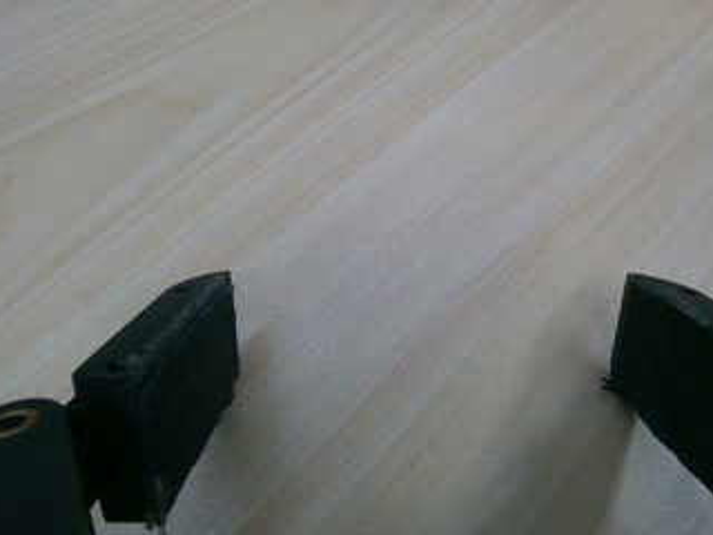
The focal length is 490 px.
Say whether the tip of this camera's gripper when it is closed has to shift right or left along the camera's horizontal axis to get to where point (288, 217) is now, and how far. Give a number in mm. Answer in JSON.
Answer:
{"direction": "left", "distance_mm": 34}

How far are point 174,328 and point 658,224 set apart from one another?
0.391 feet

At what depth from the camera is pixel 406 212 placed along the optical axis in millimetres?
128

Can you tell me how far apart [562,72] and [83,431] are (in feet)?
0.510

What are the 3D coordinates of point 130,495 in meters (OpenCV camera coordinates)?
(-0.030, 0.030, 0.066)

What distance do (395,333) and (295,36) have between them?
0.355 feet

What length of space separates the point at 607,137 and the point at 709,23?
68 millimetres

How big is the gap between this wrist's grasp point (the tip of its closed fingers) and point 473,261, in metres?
0.018

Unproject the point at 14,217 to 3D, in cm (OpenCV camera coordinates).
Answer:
(-9.1, -1.3, 13.4)

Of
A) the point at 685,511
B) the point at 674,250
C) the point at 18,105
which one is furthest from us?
the point at 18,105

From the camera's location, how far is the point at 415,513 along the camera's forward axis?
96 millimetres

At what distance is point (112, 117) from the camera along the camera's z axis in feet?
0.487

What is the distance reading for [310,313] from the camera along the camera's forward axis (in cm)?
11.6

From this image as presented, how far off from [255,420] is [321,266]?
0.039m

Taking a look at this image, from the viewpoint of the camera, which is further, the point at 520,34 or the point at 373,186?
the point at 520,34

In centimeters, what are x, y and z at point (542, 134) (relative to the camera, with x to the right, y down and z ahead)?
(5.4, -3.9, 13.8)

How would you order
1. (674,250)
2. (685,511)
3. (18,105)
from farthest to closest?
(18,105) > (674,250) > (685,511)

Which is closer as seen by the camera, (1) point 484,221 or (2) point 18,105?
(1) point 484,221

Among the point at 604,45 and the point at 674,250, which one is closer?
the point at 674,250

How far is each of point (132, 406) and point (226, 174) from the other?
0.086 metres

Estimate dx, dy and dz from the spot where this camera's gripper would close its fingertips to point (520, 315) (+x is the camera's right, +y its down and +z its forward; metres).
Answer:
(0.023, 0.004, 0.001)

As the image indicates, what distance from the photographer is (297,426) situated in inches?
4.12

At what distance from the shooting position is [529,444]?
0.329 feet

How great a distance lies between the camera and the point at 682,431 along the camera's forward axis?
2.90 inches

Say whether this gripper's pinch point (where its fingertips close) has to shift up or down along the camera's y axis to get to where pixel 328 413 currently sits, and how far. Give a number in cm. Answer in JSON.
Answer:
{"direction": "down", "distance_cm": 2.4}

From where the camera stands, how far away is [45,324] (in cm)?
11.9

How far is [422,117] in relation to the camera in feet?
0.470
